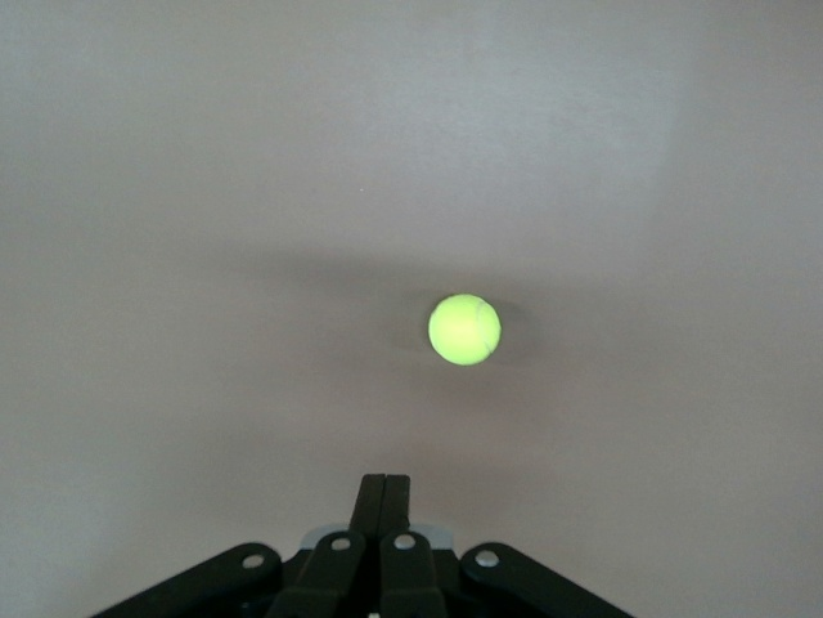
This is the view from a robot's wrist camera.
Question: What gripper opening do I need for the yellow-green tennis ball?
Answer: 6.4 centimeters.

Question: From this vantage point, how far off is the yellow-green tennis ball?
Answer: 44.2 centimeters.

